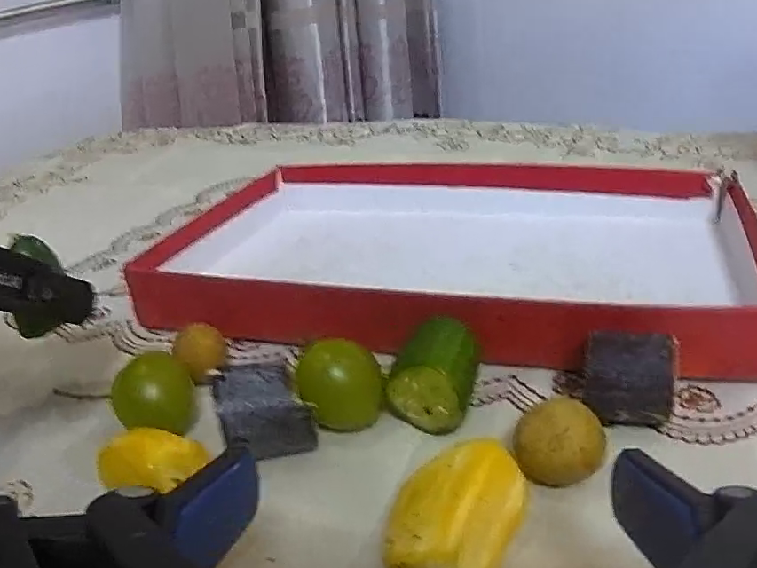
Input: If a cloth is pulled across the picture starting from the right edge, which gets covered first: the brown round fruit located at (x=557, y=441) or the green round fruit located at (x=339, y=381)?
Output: the brown round fruit
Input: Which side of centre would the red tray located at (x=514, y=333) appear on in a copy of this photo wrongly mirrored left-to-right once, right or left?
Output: left
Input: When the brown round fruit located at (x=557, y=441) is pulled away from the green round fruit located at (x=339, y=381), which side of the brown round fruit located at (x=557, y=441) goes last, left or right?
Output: left
